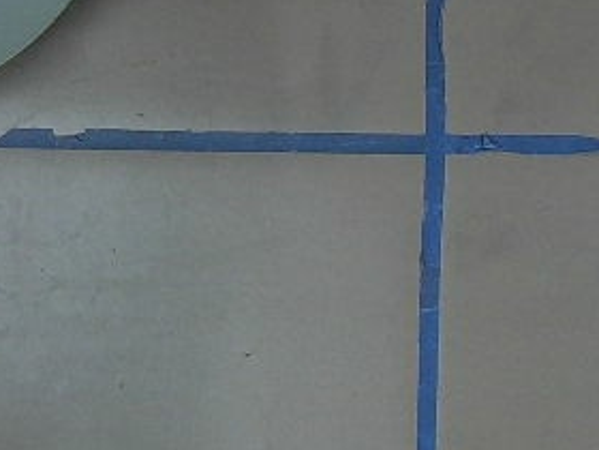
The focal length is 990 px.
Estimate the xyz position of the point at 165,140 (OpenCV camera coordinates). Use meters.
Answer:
(-0.066, -0.042, 0.499)

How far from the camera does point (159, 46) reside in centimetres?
49.3

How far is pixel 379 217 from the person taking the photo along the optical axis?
497mm

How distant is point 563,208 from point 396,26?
123mm

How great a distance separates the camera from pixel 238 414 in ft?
1.690

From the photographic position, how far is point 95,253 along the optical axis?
0.510m

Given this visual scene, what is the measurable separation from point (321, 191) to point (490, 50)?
109 mm

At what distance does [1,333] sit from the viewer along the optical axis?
1.701ft

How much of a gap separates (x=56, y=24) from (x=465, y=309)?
0.247 metres

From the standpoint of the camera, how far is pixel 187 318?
511mm

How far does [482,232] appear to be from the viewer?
49.4 cm

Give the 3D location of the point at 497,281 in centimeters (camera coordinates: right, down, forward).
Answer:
(10.1, 2.9, 49.6)

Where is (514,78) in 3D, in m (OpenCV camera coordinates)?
(0.106, -0.072, 0.483)

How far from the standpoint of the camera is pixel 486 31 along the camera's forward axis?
0.481 meters

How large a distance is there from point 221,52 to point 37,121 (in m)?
0.098

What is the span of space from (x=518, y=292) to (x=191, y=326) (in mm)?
168

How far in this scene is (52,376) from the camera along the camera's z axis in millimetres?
520

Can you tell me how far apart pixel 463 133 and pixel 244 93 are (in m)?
0.110
